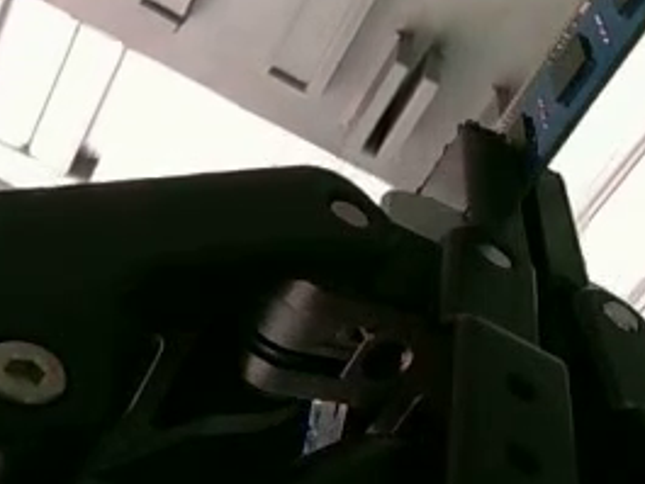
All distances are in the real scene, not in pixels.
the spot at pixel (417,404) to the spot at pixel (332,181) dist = 3.5 cm
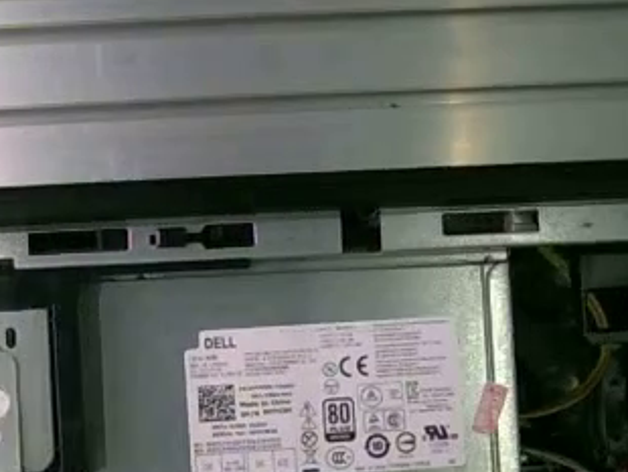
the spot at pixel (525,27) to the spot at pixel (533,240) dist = 22.3 cm
